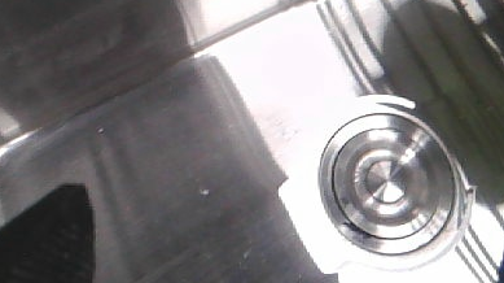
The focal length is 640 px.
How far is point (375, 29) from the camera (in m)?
0.536
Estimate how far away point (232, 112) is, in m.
0.498
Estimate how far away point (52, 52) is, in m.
0.400
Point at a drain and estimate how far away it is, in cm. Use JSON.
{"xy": [395, 195], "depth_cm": 49.5}
